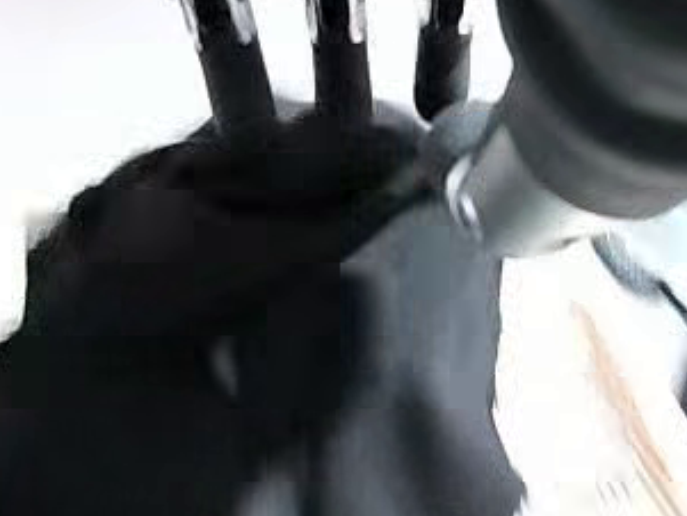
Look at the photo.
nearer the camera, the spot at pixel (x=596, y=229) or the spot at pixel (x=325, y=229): the spot at pixel (x=596, y=229)
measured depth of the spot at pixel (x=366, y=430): 10.9 centimeters
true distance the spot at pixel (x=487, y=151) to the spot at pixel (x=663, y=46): 4.0 centimeters
